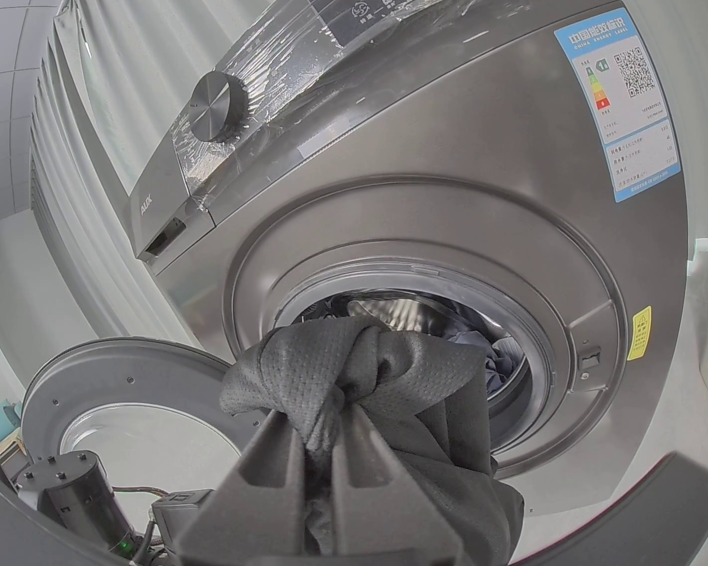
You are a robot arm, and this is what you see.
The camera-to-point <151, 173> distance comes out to 23.1 cm.
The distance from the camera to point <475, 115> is 12.9 cm.
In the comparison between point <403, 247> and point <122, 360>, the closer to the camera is point <403, 247>.
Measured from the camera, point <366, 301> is 62.1 cm away.
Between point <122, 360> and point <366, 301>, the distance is 49.6 cm.
